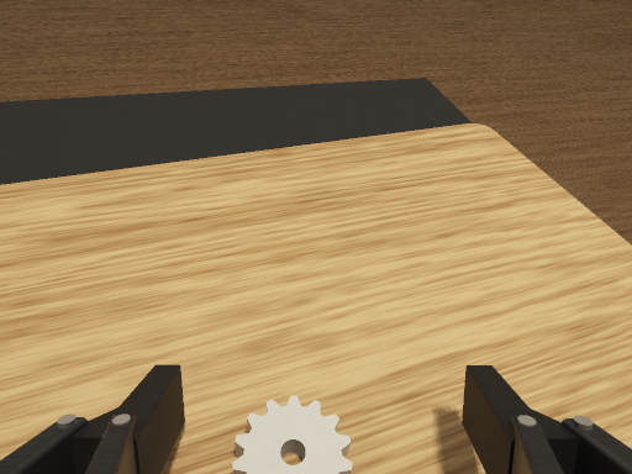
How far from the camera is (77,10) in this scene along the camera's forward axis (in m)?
2.22

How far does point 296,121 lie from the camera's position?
13.35 inches

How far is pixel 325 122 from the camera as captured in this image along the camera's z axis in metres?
0.34

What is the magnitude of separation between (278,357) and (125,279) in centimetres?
8.5

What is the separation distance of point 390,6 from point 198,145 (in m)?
2.70

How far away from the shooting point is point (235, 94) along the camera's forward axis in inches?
14.30

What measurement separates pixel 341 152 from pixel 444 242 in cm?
10.1

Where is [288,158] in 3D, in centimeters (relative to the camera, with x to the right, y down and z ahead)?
(-1.8, -5.2, 30.2)

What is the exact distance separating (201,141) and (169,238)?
0.318 ft

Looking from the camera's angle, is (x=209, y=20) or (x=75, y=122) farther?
(x=209, y=20)

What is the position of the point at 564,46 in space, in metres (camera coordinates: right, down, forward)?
(1.292, -0.991, 2.364)

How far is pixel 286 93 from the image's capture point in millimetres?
371

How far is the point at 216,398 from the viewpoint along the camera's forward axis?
17.7 centimetres

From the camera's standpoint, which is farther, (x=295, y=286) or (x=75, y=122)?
(x=75, y=122)

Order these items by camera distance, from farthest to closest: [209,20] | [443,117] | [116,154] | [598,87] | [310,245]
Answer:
[209,20], [598,87], [443,117], [116,154], [310,245]

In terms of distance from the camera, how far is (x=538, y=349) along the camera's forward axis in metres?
0.20

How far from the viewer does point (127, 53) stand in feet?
6.22

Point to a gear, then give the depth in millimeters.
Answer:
[291,437], 157 millimeters
